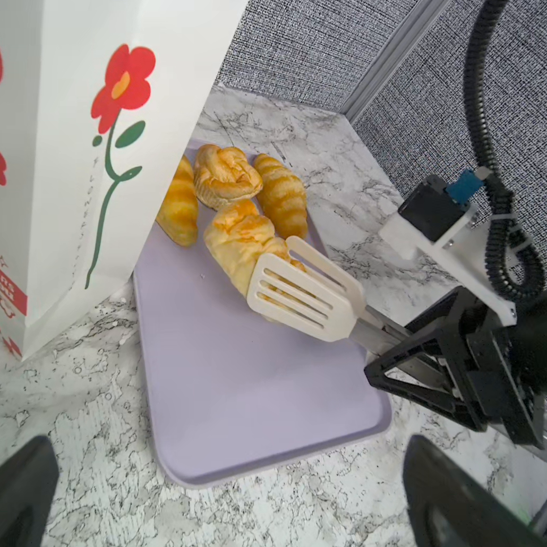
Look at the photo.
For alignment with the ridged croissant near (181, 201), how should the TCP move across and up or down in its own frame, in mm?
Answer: 43mm left; 37mm down
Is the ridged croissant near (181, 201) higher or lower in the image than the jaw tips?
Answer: higher
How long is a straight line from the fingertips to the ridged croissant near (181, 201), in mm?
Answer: 308mm
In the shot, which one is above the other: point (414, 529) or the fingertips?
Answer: the fingertips
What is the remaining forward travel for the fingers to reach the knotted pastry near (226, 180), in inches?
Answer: 14in
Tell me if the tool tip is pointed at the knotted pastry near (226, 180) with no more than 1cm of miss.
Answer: no
